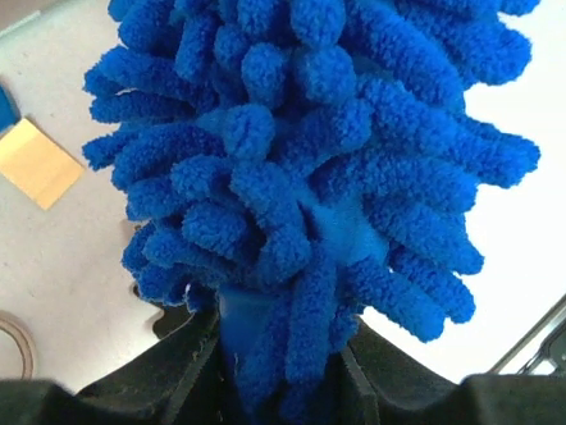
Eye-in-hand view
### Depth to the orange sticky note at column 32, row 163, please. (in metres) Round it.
approx. 0.45 meters

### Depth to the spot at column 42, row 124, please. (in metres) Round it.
approx. 0.47 meters

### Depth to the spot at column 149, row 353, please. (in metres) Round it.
approx. 0.09 meters

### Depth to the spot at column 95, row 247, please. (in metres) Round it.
approx. 0.44 meters

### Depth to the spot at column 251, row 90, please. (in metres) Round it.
approx. 0.08 meters

